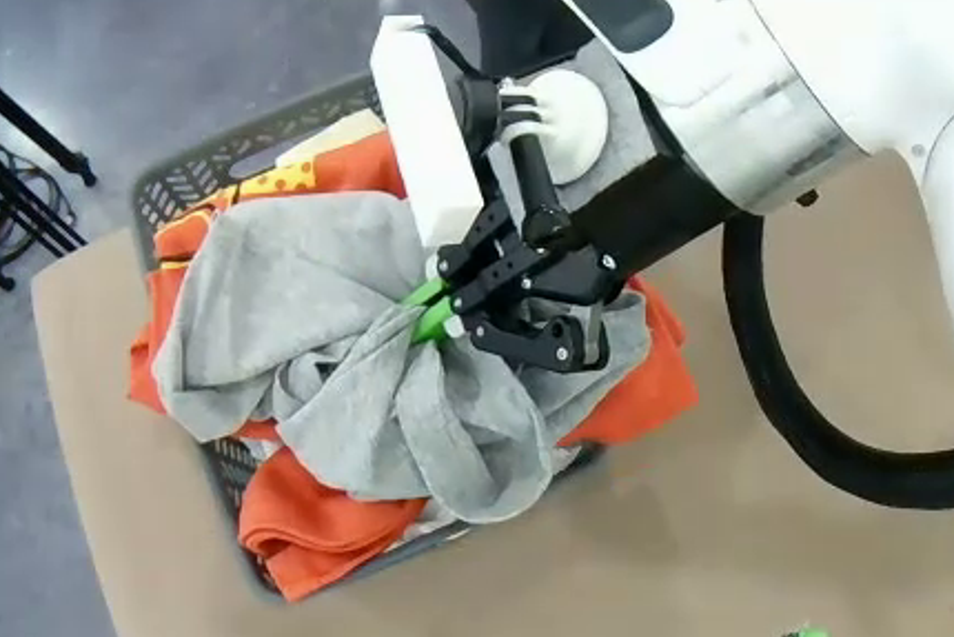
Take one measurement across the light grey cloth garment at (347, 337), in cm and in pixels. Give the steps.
True size ≈ 21.5 cm
Endpoints: (187, 277), (576, 423)
Size in the image = √((576 - 187)² + (423 - 277)²) = 415 px
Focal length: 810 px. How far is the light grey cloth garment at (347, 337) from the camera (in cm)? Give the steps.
Distance = focal length × true size / size in the image = 810 × 21.5 / 415 = 42.0 cm
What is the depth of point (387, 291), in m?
0.40
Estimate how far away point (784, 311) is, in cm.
61.1
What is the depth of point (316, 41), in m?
1.61
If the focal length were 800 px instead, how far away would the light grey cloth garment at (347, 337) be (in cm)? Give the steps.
Distance = focal length × true size / size in the image = 800 × 21.5 / 415 = 41.4 cm
